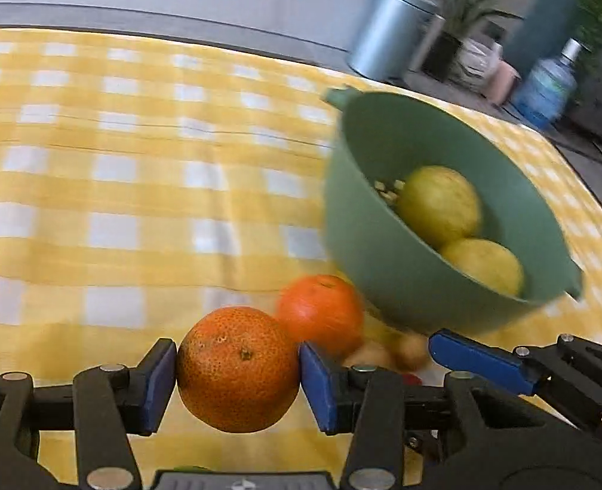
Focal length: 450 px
which is deeper the bin seen at 393,27 or point 197,455
The bin seen at 393,27.
Which is farther out, the yellow checked cloth seen at 2,203 or point 588,84?
Point 588,84.
Tell me the distance from the camera to point 241,233.
Approx. 28.4 cm.
What's the camera depth reading for point 488,392?
Approx. 9.2 cm.
I want to know how far point 295,158 is from the camera.
Approx. 36.0 cm.
